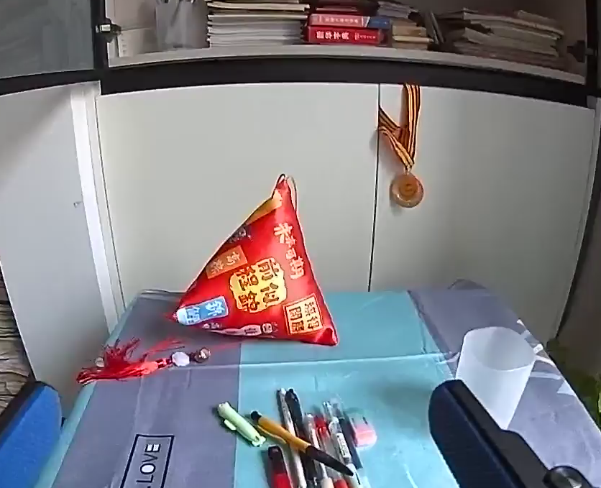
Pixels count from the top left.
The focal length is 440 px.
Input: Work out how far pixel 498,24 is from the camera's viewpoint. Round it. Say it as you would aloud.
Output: Eighty-three centimetres.
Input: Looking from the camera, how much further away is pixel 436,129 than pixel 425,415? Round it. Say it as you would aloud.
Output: Thirty-six centimetres.
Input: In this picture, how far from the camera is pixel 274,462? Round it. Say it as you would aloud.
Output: Thirty-six centimetres.
